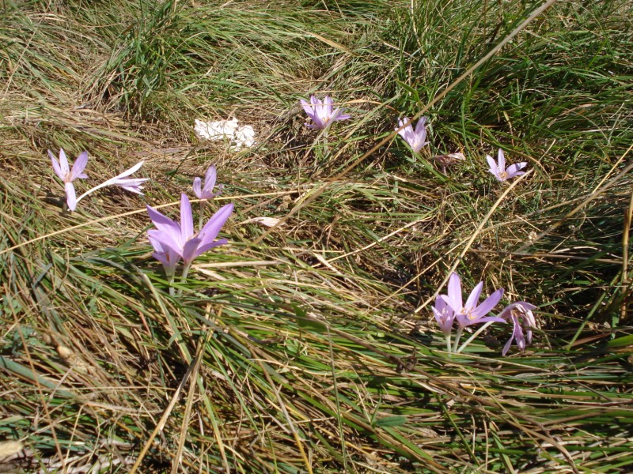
(1) wondering how long the flower petal at <186, 219> is
(in inches)
Solution: 1.9
